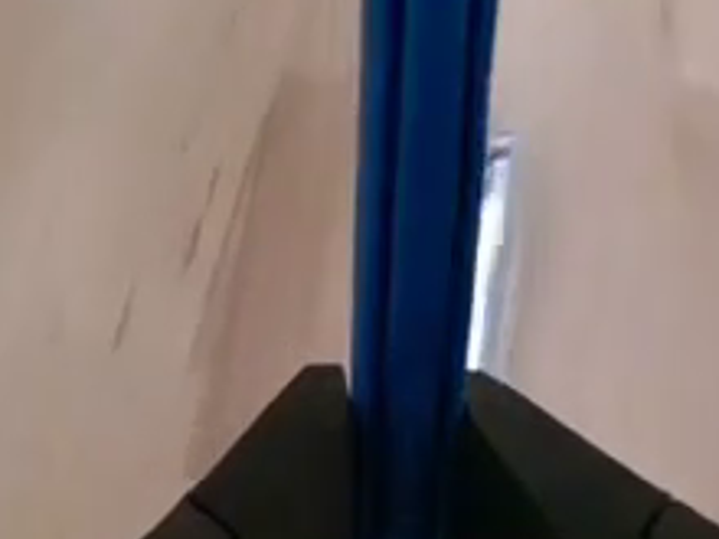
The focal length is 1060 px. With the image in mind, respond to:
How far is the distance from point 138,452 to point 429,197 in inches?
6.09

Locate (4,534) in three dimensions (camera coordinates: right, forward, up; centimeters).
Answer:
(-7.4, 21.8, -5.5)

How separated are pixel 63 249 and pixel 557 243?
0.112 m

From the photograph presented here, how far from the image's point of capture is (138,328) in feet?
0.753

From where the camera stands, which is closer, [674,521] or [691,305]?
[674,521]

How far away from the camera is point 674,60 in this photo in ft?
0.849

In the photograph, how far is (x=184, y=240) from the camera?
0.235 m

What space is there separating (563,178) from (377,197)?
170 mm

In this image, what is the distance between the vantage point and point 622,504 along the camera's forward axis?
0.075 metres

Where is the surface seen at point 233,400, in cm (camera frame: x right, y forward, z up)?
(-2.8, 23.0, -2.8)

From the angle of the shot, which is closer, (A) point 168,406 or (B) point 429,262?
(B) point 429,262

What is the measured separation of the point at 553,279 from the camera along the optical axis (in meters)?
0.245

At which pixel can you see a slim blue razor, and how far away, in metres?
(416, 233), 0.088 metres

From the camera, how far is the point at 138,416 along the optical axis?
0.226 metres

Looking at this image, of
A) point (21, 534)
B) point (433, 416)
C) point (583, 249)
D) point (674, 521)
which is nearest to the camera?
point (674, 521)

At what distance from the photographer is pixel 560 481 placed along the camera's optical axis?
0.259 ft

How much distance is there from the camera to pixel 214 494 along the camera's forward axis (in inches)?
3.04

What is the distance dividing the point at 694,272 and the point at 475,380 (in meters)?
0.161
